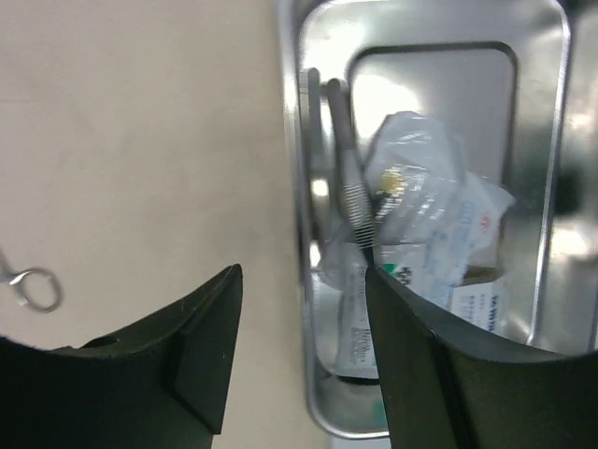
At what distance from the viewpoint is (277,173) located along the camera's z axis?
199 millimetres

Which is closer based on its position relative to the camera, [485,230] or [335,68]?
[335,68]

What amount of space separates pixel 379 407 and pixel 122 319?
163 millimetres

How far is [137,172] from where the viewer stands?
0.644 feet

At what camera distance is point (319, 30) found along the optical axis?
7.19 inches

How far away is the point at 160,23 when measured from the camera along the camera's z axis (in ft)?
0.583

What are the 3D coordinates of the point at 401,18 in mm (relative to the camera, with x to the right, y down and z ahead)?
(48, -107, 183)

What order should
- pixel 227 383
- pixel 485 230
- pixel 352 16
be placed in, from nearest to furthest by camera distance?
pixel 227 383, pixel 352 16, pixel 485 230

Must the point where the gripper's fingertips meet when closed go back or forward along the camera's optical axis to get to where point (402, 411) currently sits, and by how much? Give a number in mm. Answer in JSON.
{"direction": "back", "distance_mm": 56}

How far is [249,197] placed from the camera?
0.202 meters

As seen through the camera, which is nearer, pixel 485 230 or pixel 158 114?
pixel 158 114

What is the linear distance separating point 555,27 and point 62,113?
0.257 metres

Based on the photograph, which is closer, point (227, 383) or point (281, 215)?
point (227, 383)

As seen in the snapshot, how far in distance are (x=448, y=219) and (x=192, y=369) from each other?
15.1cm

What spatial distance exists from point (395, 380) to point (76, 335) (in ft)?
0.669

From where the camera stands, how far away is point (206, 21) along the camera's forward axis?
178 mm

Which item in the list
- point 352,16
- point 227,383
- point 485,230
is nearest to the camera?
point 227,383

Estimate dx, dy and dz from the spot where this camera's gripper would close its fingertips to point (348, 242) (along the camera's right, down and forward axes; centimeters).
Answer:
(2.4, -1.1, 5.1)

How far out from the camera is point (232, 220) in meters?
0.205

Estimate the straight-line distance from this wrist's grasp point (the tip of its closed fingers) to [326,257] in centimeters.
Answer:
6.3

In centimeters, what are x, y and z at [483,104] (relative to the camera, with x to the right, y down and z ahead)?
(9.5, -6.8, 19.6)

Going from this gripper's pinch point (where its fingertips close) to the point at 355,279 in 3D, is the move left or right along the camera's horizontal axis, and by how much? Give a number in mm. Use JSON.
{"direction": "right", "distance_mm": 28}

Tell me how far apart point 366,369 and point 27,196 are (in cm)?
22.0

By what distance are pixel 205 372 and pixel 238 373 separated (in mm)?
148

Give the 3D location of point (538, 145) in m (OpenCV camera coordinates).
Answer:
(0.129, -0.047, 0.202)

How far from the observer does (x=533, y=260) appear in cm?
22.1

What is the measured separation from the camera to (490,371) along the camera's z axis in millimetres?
49
